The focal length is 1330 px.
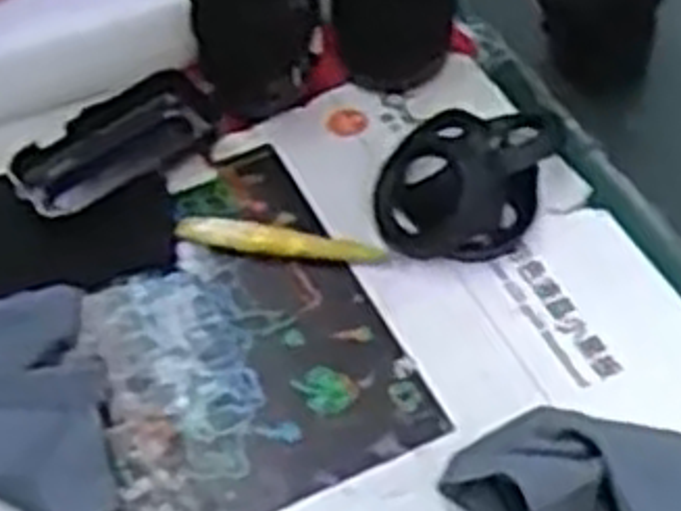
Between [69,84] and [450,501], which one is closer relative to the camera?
[450,501]

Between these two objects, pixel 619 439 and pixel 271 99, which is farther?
pixel 271 99

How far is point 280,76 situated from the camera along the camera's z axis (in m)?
0.72

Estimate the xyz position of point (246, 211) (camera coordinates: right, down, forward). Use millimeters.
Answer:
(-48, -23, 701)

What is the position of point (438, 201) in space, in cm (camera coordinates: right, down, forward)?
(4.9, -2.7, 66.0)

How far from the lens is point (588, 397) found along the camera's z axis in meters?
0.60

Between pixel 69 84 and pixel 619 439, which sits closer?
pixel 619 439

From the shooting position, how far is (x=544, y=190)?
2.177 ft

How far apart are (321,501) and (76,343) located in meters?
0.14

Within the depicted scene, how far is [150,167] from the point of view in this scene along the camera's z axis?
70.8cm

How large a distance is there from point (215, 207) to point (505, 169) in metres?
0.16

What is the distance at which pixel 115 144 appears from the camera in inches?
28.56

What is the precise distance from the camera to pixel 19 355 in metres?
0.63

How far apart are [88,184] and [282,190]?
0.10 metres

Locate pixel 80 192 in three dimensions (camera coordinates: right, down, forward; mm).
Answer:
(-133, -33, 713)

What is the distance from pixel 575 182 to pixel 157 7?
25.3 cm

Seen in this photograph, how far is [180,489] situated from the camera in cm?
59.0

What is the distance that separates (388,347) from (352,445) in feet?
0.18

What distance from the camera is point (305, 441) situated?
599 mm

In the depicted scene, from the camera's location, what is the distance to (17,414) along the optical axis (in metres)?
0.61

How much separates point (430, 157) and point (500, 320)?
92 millimetres
